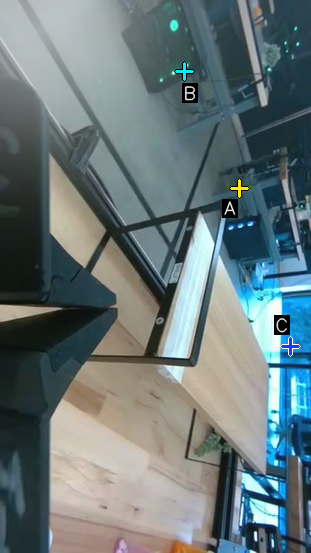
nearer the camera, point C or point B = Point B.
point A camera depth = 3.2 meters.
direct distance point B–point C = 4.1 meters.
